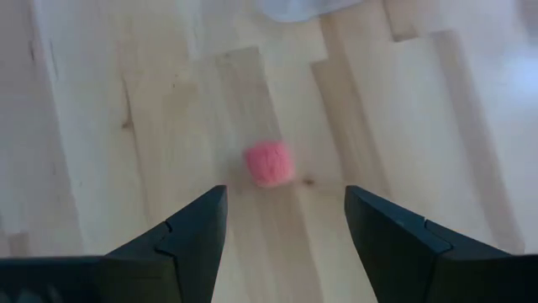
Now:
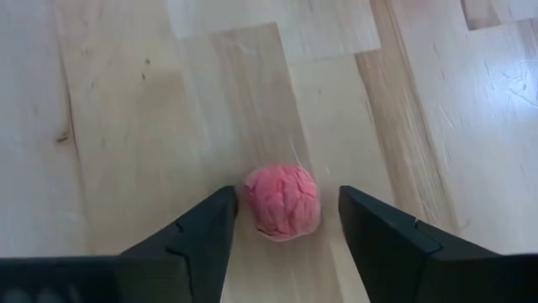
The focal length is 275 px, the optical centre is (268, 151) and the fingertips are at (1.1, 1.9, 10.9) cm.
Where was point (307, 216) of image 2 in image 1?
[281, 169]
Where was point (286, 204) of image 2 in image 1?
[268, 163]
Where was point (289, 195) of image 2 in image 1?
[270, 158]
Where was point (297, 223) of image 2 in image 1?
[275, 174]
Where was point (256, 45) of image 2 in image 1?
[244, 62]
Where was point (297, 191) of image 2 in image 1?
[275, 154]
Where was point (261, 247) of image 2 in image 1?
[254, 191]
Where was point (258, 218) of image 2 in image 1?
[252, 173]
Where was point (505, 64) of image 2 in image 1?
[421, 66]
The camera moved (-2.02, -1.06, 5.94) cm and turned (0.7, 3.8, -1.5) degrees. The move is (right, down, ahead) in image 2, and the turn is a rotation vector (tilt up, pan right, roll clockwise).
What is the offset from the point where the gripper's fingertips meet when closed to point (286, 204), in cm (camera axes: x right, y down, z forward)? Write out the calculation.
Same point in image 1: (268, 163)
Lens distortion: small
With the camera's turn undone = (268, 163) rotated by (-0.7, -3.8, 1.5) degrees = (249, 166)
Shift in y = 166 − 204 = -38 px
Pixels from centre = 166 − 151 = 15 px
Depth = (focal length × move down − pixels from centre × move ahead) / shift = (275 × (-1.06) − 15 × 5.94) / (-38) = (-291.5 − 89.1) / (-38) = -380.6 / (-38) = 10.0 cm
Right of the camera = (x − centre x) × depth / focal length = (286 − 268) × 10.0 / 275 = 0.7 cm
Down from the camera = (y − centre y) × depth / focal length = (204 − 151) × 10.0 / 275 = 1.9 cm
Offset = (right, down, depth) − fingertips = (0.7, 1.9, 10.0) − (1.1, 1.9, 10.9) = (-0.4, 0.0, -0.9) cm
Would closing now pinch that exact spot? yes
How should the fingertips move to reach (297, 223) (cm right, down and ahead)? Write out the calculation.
Same point in image 1: (275, 174)
Lens distortion: small
With the camera's turn undone = (275, 174) rotated by (-0.7, -3.8, 1.5) degrees = (256, 177)
Shift in y = 177 − 223 = -46 px
Pixels from centre = 177 − 151 = 26 px
Depth = (focal length × move down − pixels from centre × move ahead) / shift = (275 × (-1.06) − 26 × 5.94) / (-46) = (-291.5 − 154.44) / (-46) = -445.94 / (-46) = 9.7 cm
Right of the camera = (x − centre x) × depth / focal length = (297 − 268) × 9.7 / 275 = 1.0 cm
Down from the camera = (y − centre y) × depth / focal length = (223 − 151) × 9.7 / 275 = 2.5 cm
Offset = (right, down, depth) − fingertips = (1.0, 2.5, 9.7) − (1.1, 1.9, 10.9) = (-0.1, 0.6, -1.2) cm
Would closing now pinch that exact spot? yes
